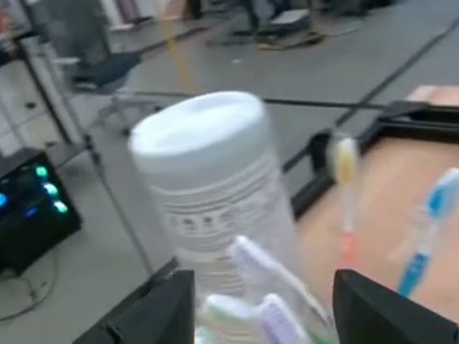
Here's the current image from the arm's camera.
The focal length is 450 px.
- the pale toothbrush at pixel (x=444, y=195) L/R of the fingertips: right
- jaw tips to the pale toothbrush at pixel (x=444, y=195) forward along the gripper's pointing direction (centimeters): 14
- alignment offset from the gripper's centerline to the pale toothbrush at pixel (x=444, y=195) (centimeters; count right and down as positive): 11, 2
